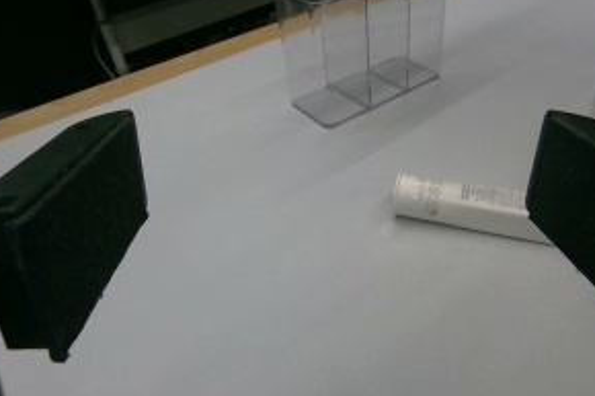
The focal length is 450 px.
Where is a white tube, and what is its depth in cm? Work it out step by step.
Location: (472, 208)
Opposite edges: (470, 229), (479, 184)
Size in pixels = sqrt((479 - 470)^2 + (229 - 184)^2) = 46 px
Actual size ≈ 2.5 cm
Distance from the camera = focal length * actual size / size in pixels = 450 * 2.5 / 46 = 24.5 cm
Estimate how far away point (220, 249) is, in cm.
26.4
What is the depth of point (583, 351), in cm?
18.9
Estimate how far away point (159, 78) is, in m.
0.517
